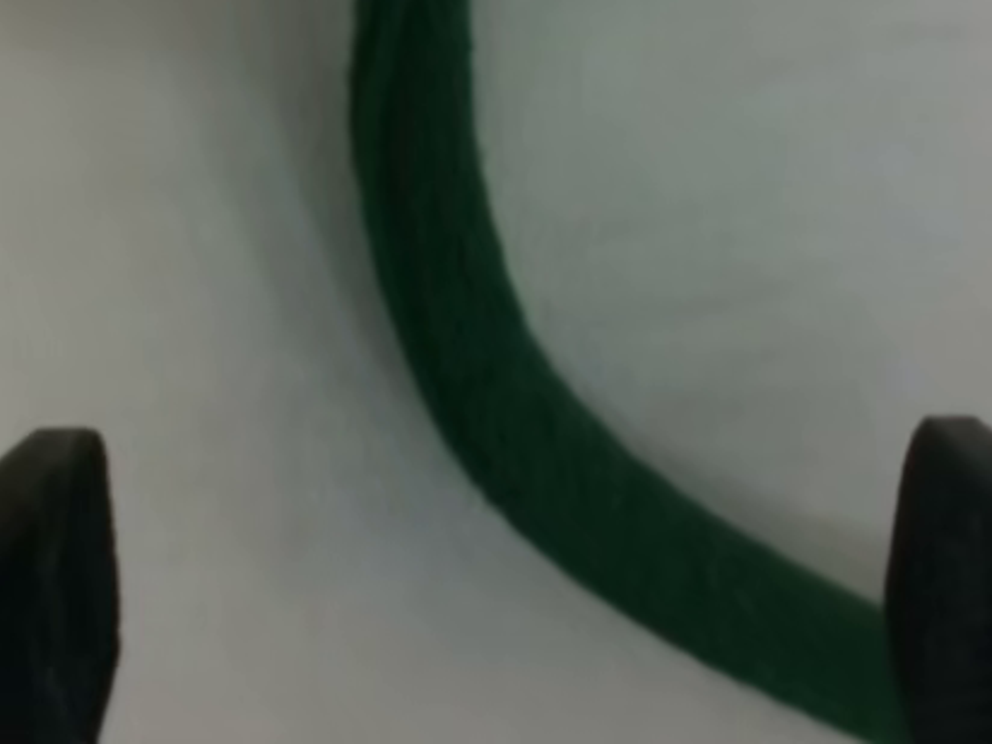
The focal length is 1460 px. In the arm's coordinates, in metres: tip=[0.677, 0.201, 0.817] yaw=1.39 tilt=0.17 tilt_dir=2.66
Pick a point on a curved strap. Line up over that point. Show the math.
Curved strap: at (456, 285)
Going straight down, the gripper lands at: (464, 284)
Error right in the image ≈ -0.001 m
Error up in the image ≈ 0.000 m
Image right, in the arm's axes = (cos(yaw), sin(yaw)) = (cos(1.39), sin(1.39)) = (0.180, 0.984)
Image up, in the arm's axes = (-sin(yaw), cos(yaw)) = (-0.984, 0.180)
Move = error right · image right + error up · image up = -0.001 · (0.180, 0.984) + 0.000 · (-0.984, 0.180) = (0.000, -0.001) m
Target = tip + move = (0.677, 0.201) + (0.000, -0.001) = (0.677, 0.200) m
Length of the move = √(0.000² + (-0.001)²) = 0.001 m
Lined up before moving (within 0.02 m)? 0.001 < 0.02, so yes
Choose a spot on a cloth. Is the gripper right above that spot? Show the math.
Cloth: at (417, 131)
Going straight down, the gripper lands at: (464, 284)
Error right in the image ≈ -0.006 m
Error up in the image ≈ 0.020 m
Image right, in the arm's axes = (cos(yaw), sin(yaw)) = (cos(1.39), sin(1.39)) = (0.180, 0.984)
Image up, in the arm's axes = (-sin(yaw), cos(yaw)) = (-0.984, 0.180)
Move = error right · image right + error up · image up = -0.006 · (0.180, 0.984) + 0.020 · (-0.984, 0.180) = (-0.021, -0.002) m
Target = tip + move = (0.677, 0.201) + (-0.021, -0.002) = (0.656, 0.199) m
Length of the move = √((-0.021)² + (-0.002)²) = 0.021 m
Lined up (within 0.02 m)? 0.021 ≥ 0.02, so no
